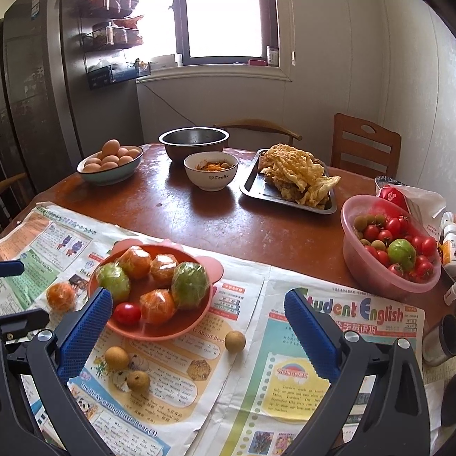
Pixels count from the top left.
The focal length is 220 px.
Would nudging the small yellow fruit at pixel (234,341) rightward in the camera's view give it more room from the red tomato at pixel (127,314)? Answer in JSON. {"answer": "yes"}
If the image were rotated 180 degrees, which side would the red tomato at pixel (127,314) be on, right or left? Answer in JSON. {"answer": "right"}
